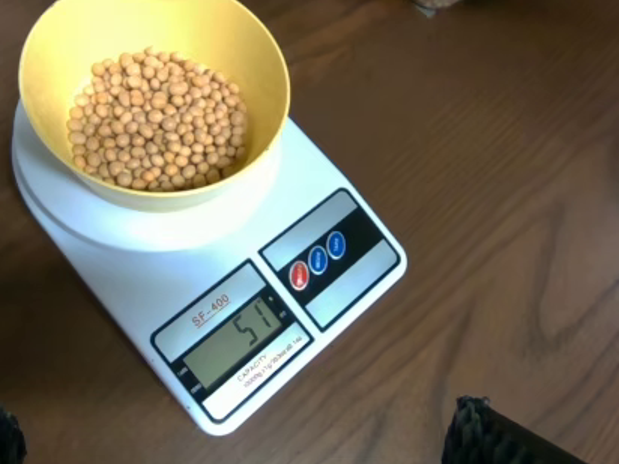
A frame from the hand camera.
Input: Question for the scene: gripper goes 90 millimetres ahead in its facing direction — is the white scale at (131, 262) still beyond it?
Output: yep
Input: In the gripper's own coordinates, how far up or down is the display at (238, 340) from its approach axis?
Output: The up/down move of the end effector in its own frame that lines it up with the display at (238, 340) is 73 millimetres down.
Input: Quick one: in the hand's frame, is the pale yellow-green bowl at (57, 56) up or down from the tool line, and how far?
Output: It's 59 millimetres up.
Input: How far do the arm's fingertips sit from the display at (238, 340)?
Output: The gap is 155 millimetres.
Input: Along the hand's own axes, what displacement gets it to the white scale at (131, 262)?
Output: The gripper should go 55 millimetres to the left, 38 millimetres down and 155 millimetres forward.
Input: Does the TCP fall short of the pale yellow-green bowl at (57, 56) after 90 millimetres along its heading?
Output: yep
